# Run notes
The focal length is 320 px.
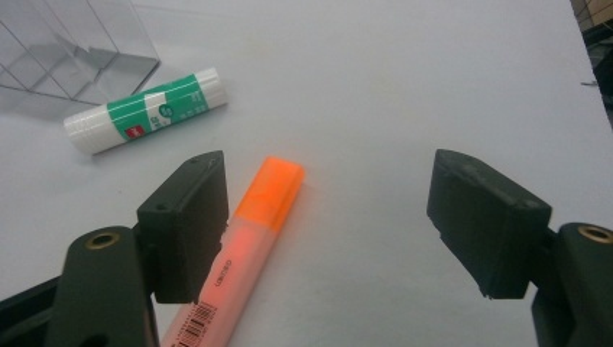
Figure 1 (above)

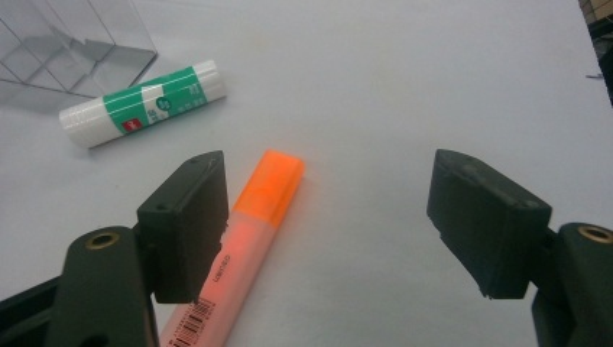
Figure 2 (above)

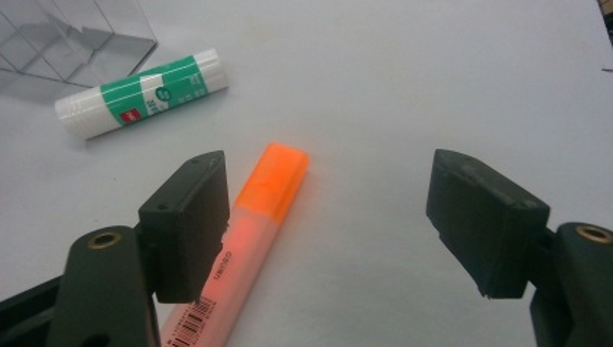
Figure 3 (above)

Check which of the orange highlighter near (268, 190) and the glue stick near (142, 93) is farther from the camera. The glue stick.
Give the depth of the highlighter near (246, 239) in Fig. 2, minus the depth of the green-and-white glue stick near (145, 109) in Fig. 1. -5 cm.
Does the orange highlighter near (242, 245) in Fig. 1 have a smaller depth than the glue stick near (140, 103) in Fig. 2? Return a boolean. True
